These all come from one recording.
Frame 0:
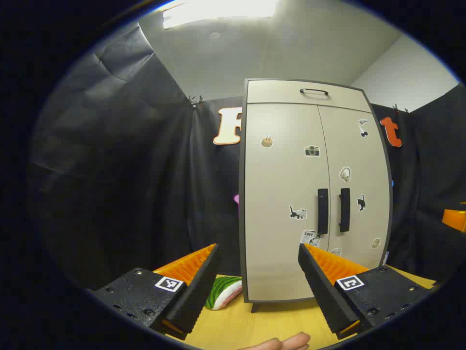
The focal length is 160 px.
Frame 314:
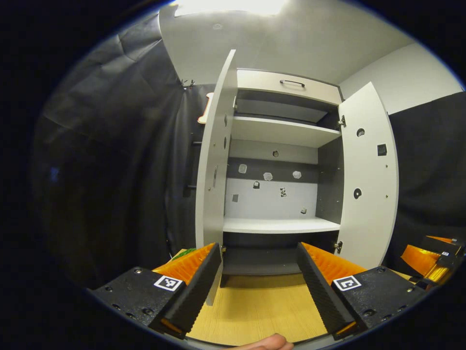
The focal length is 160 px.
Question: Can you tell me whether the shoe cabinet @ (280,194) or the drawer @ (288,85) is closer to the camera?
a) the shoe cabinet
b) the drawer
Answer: b

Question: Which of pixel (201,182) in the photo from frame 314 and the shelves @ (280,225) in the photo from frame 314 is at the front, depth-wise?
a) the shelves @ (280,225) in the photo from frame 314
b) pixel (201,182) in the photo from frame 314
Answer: b

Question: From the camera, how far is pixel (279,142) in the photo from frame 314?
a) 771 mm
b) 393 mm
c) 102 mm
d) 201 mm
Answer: a

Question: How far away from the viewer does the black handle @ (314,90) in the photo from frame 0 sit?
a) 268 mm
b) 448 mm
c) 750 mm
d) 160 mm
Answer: b

